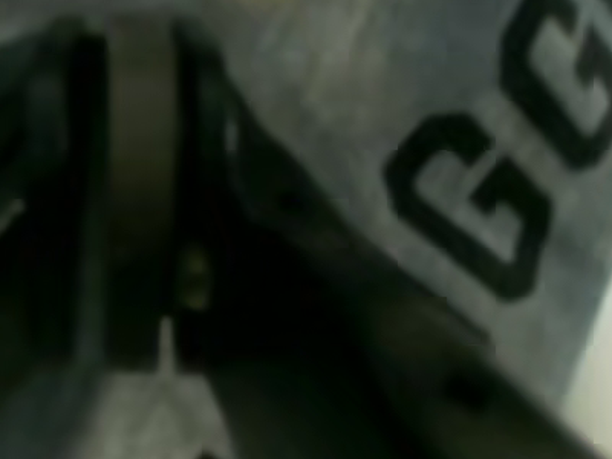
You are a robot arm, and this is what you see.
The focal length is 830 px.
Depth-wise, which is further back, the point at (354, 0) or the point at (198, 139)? The point at (354, 0).
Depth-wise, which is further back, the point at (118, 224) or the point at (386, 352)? The point at (118, 224).
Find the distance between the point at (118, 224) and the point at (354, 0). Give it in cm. 6.1cm.
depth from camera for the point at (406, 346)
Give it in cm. 7.3cm.
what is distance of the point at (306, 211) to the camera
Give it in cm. 8.6cm.
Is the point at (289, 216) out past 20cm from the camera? No.
